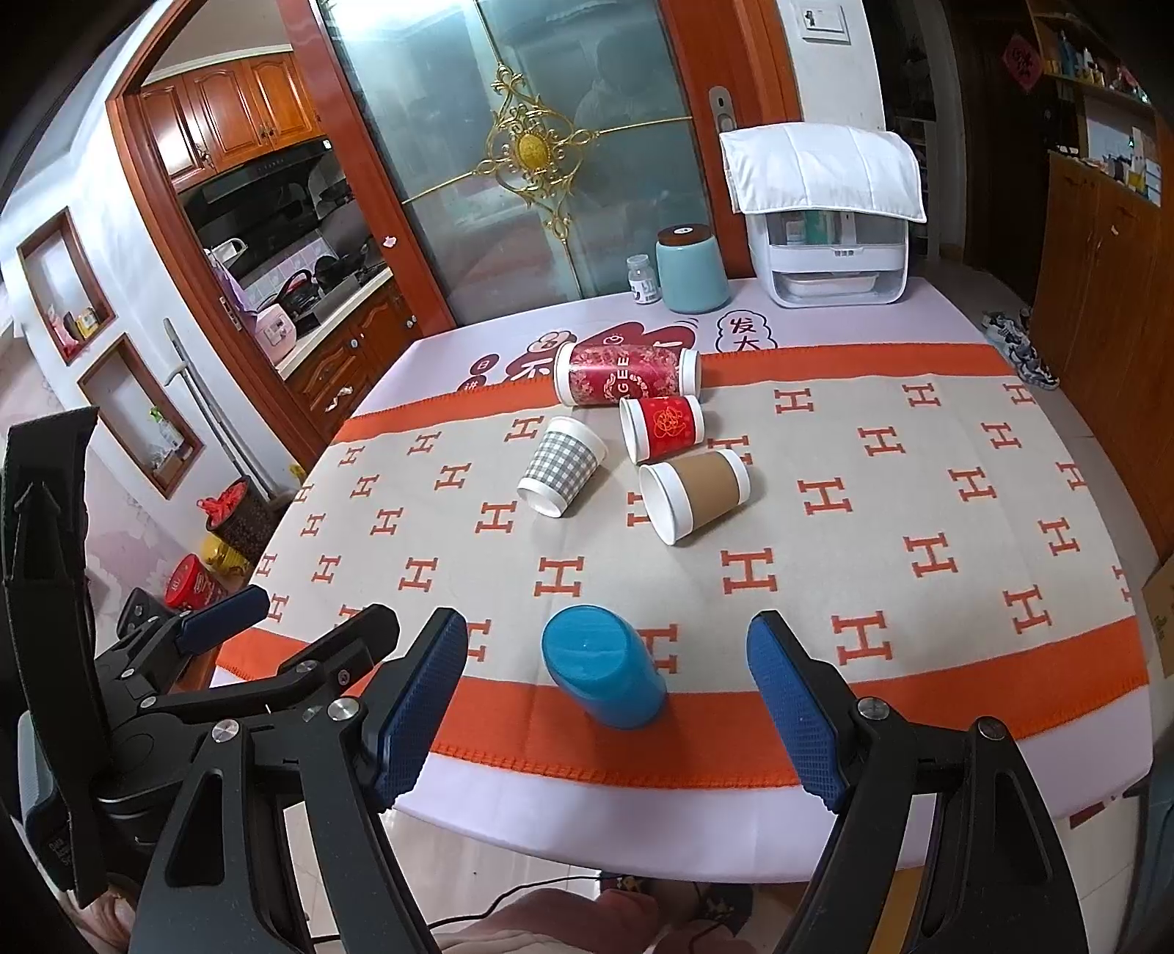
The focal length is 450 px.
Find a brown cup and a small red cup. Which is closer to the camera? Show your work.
Brown cup: pixel (690, 492), depth ≈ 37.2 cm
Small red cup: pixel (658, 425), depth ≈ 44.6 cm
Comparison: 37.2 < 44.6
Answer: brown cup
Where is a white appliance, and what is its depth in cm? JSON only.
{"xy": [829, 200], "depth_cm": 45.9}
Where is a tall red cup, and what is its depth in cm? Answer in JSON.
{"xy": [593, 376], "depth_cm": 52.1}
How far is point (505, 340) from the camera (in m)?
0.807
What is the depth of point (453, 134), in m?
0.613
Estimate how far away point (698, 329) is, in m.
0.656
